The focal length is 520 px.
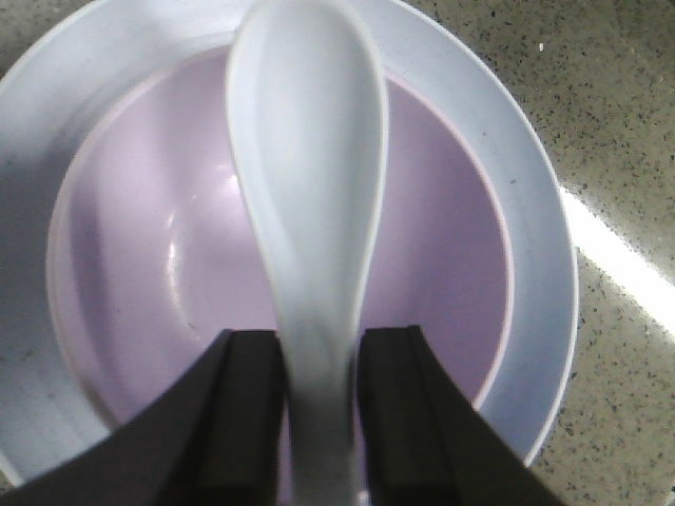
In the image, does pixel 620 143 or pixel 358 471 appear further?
pixel 620 143

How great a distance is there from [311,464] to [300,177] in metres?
0.059

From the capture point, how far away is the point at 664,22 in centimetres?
31.4

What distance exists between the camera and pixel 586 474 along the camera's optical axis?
0.758ft

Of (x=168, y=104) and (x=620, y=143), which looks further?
(x=620, y=143)

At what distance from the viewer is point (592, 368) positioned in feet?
0.801

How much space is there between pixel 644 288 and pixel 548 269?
0.085 metres

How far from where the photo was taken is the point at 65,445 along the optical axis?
16.6 cm

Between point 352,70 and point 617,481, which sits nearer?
point 352,70

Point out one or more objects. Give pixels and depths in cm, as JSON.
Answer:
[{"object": "spoon", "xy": [306, 158], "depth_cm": 11.4}]

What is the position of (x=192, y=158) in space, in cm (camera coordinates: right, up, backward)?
(-4.9, 2.7, -19.3)

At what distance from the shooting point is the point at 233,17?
0.205 meters

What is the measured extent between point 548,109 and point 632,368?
0.441 ft

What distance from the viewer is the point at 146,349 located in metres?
0.169

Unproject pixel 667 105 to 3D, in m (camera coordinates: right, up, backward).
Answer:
(0.192, 0.071, -0.295)

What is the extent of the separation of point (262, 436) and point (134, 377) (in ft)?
0.315

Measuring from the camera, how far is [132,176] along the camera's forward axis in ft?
0.571

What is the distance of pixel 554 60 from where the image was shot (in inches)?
11.21
